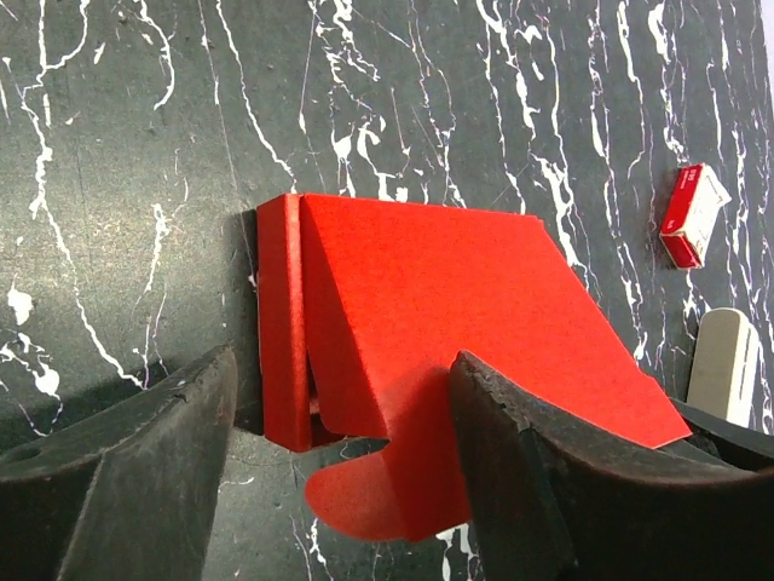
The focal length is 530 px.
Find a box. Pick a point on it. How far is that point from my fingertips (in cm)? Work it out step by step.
Where the fingertips would meet: at (340, 358), depth ≈ 14.9 cm
Box: at (702, 196), depth ≈ 36.8 cm
Ahead = object depth - fingertip depth = 36.8 - 14.9 = 21.9 cm
Right of the fingertips ≈ 25.4 cm
Down from the fingertips ≈ -8.8 cm
Distance = √(ahead² + right² + down²) = √(21.9² + 25.4² + (-8.8)²) = 34.7 cm
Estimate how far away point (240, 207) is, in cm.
17.9
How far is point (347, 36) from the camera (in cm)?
20.9
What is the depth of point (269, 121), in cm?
18.7
